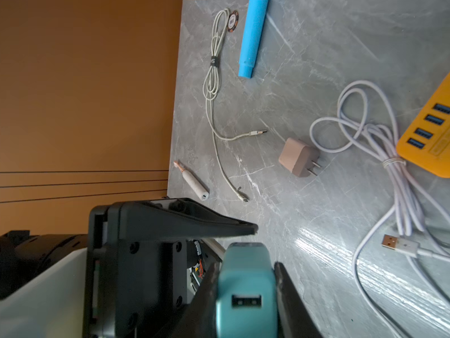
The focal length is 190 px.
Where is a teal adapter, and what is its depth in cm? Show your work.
Pixel: (245, 293)
Edges: (217, 290), (276, 290)
Size in the image = 276 - 217 = 59 px
True size ≈ 2.4 cm
Depth = focal length * true size / size in the image = 190 * 2.4 / 59 = 7.7 cm
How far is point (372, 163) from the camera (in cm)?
22.4
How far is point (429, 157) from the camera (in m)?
0.166
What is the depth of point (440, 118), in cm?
16.1
